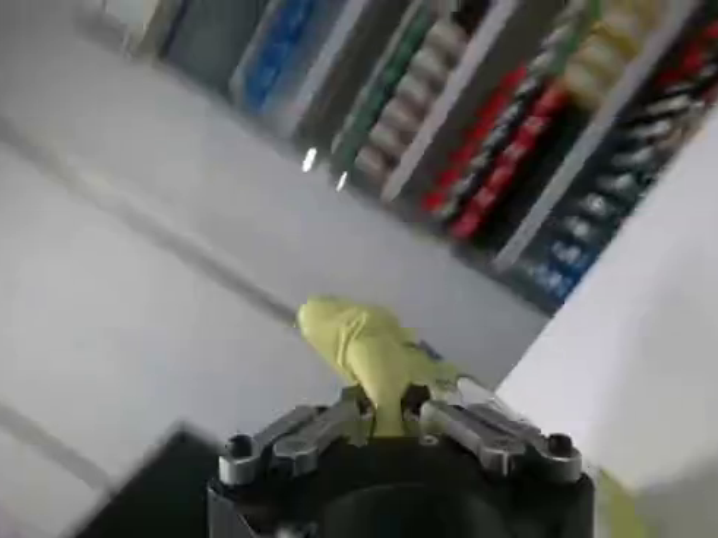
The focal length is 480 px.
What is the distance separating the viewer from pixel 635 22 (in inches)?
45.15

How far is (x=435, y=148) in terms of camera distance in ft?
5.10

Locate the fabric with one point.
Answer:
[376, 358]

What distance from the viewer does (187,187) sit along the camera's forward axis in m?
1.95

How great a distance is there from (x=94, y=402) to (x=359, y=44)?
1929 millimetres

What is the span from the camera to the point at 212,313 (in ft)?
6.75

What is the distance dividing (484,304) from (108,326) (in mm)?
1619

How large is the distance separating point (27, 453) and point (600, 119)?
280.6 centimetres

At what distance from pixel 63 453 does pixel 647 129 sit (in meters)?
2.71

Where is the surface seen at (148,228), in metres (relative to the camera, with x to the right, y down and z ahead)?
(-0.882, -0.168, 2.011)

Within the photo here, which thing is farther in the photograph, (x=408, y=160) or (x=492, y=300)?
(x=492, y=300)

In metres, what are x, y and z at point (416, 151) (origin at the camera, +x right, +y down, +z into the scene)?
(0.150, -0.311, 1.282)

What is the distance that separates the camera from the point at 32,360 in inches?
86.68

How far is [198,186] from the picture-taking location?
6.394 ft

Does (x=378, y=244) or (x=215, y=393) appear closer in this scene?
(x=378, y=244)

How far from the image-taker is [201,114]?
6.182 feet

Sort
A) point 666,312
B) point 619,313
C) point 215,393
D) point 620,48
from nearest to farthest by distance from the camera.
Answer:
point 666,312, point 619,313, point 620,48, point 215,393

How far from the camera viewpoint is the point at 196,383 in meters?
2.13
